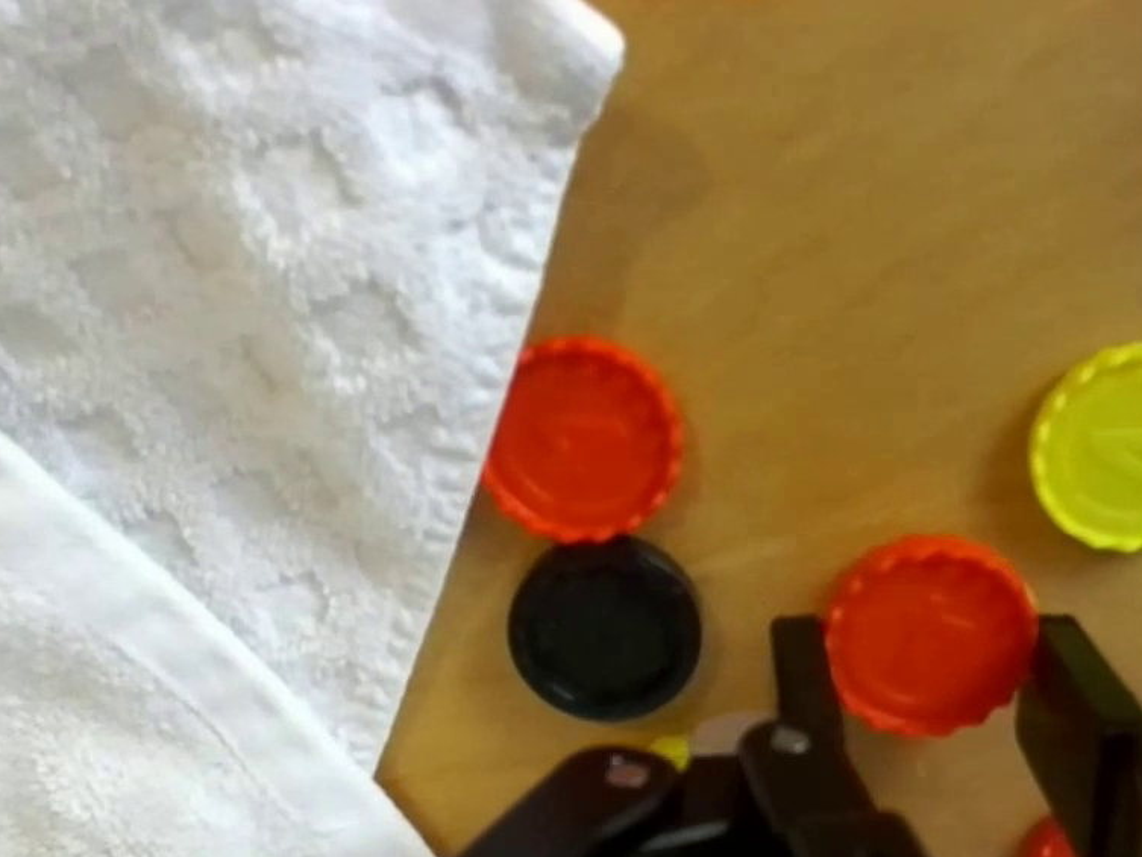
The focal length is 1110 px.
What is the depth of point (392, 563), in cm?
17.5
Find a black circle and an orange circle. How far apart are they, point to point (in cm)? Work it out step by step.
Black circle: pixel (607, 627), depth ≈ 18.1 cm
Orange circle: pixel (933, 607), depth ≈ 17.2 cm
Offset in the image plane ≈ 5.2 cm
Depth offset = 18.1 − 17.2 = 0.9 cm
Total distance = √(offset in the image plane² + depth offset²) = √(5.2² + 0.9²) = 5.3 cm
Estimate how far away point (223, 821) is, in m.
0.187
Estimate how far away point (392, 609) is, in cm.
18.0
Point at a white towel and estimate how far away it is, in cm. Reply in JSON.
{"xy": [134, 381], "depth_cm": 16.2}
